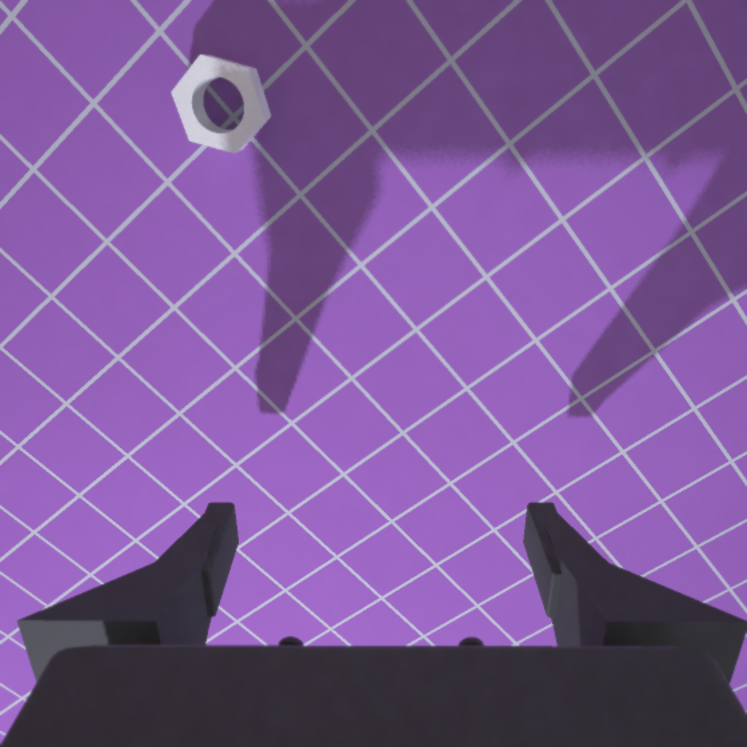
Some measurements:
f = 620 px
> The nut seen at (195, 106): how far in front of the fingers, along the direction the hand points? No need to be exact. Write numbers in words.
Fifteen millimetres.
> Which direction and how far sideways to align the fingertips with the nut seen at (195, 106)? No need to be exact. Write numbers in words.
Left: forty-five millimetres.
> Operator question: is the spot at (426, 476) to the gripper's left in this view? Answer yes or no.
No.
> What's the left-right and up-down distance between where the gripper is pointing and the spot at (424, 258)? No need to be exact. Write numbers in words.
Right: twelve millimetres, then up: seventy-three millimetres.
> How far does the arm still need to advance before the fingertips are even with the spot at (426, 476)? No need to be exact. Write numbers in words.
Twenty-four millimetres.
> From the fingertips, how far forward (along the gripper axis) is the spot at (424, 258)? No need to be exact. Write numbers in words.
Twenty-two millimetres.
> I need to know whether the spot at (215, 487) is less than 30 millimetres from the hand's fingertips. Answer yes or no.
No.
